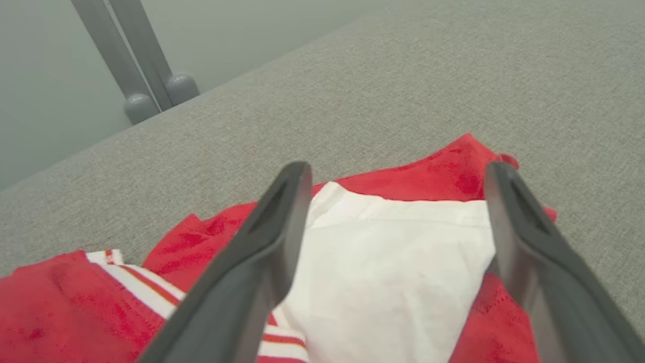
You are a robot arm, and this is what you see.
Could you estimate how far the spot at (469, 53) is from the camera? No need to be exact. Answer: ~39 cm.
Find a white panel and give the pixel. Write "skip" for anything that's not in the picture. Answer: (385, 289)
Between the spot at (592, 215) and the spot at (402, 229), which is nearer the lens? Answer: The spot at (402, 229).
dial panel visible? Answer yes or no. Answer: No.
